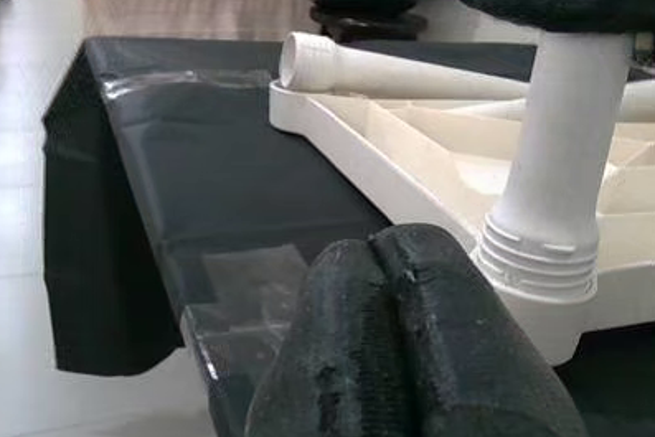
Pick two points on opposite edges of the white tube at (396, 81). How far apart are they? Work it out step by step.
Real span ~ 18.2 cm
Opposite edges: (281, 58), (485, 99)
Span in the image = sqrt((485 - 281)**2 + (99 - 58)**2) = 208 px
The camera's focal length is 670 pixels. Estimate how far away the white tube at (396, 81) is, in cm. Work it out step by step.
Distance = focal length * real span / span in the image = 670 * 18.2 / 208 = 58.6 cm
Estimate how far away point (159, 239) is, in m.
0.40
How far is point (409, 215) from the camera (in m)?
0.38
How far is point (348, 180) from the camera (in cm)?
50.0
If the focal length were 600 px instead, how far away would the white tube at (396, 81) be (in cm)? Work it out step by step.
Distance = focal length * real span / span in the image = 600 * 18.2 / 208 = 52.5 cm
